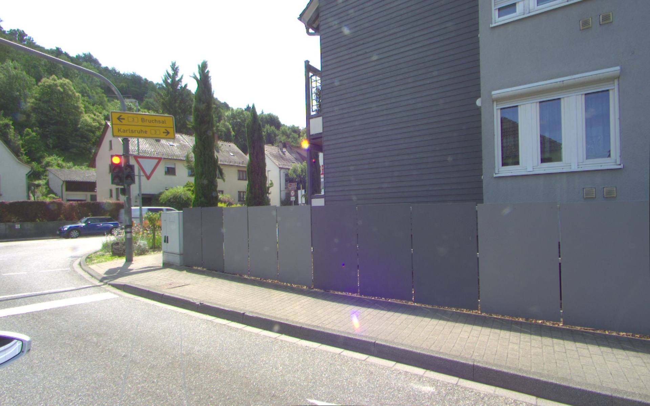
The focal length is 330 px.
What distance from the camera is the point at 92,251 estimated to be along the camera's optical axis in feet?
40.3

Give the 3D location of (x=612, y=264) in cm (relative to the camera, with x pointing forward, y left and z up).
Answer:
(372, -321, -60)

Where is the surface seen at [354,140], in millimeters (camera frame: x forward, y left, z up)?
(9066, -800, 1807)

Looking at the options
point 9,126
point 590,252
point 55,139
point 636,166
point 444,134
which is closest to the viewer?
point 590,252

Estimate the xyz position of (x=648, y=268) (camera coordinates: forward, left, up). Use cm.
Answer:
(355, -345, -61)

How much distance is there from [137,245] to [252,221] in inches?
309

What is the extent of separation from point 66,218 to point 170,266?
23259 millimetres

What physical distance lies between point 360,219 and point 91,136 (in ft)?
232

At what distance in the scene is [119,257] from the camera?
10.9 meters

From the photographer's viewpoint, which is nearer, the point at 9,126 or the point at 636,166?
the point at 636,166

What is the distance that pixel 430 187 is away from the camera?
7925 mm

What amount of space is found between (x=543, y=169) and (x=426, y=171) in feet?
8.61

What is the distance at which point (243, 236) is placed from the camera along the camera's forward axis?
7.01m

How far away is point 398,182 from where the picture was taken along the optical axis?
27.5 ft

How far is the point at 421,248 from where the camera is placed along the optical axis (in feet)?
15.9

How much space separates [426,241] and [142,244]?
10.4 metres

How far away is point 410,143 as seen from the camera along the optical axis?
8180mm

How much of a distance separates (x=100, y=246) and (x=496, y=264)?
16606mm

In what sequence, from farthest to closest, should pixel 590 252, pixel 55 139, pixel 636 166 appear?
pixel 55 139, pixel 636 166, pixel 590 252

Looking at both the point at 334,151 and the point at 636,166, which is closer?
the point at 636,166

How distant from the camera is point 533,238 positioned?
162 inches

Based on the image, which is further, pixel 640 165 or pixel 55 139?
pixel 55 139

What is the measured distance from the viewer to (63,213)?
82.7 feet
